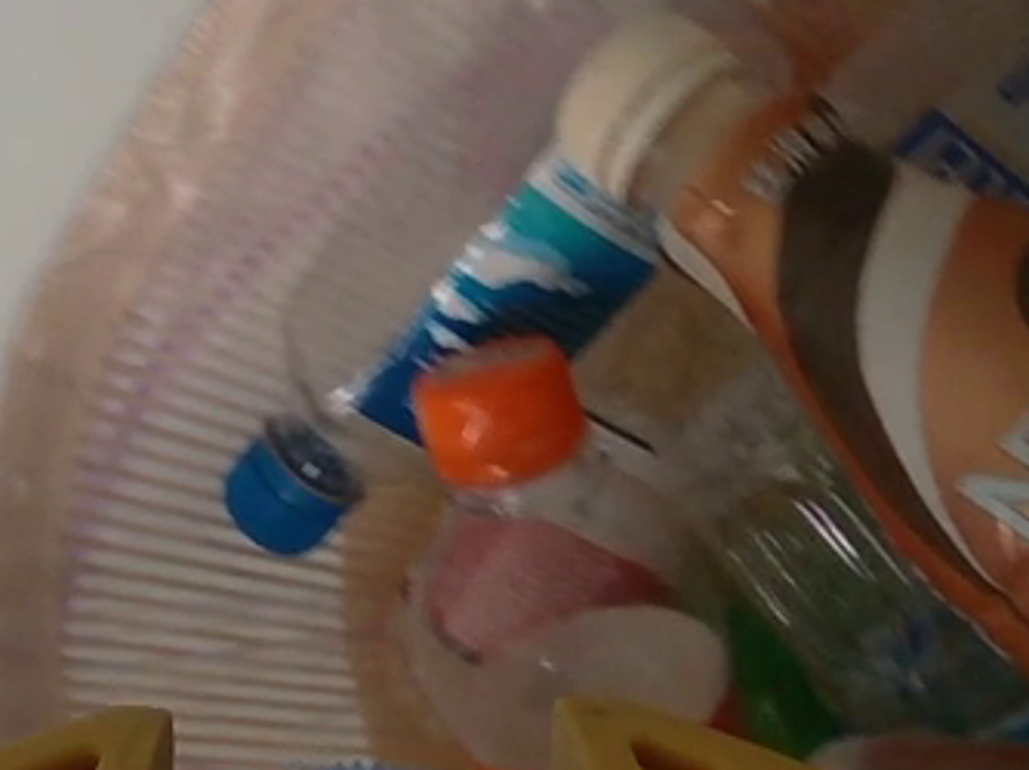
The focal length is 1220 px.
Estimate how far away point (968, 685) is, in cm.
20.5
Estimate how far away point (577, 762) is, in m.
0.085
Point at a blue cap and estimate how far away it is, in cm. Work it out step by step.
Location: (288, 485)
Opposite edges: (245, 451), (332, 529)
Apparent size = √((332 - 245)² + (529 - 451)²) = 117 px
True size ≈ 2.9 cm
Distance from the camera = focal length · true size / apparent size = 1220 · 2.9 / 117 = 30.2 cm
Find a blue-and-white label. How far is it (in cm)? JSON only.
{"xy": [562, 260], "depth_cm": 24.7}
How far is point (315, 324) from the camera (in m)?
0.317
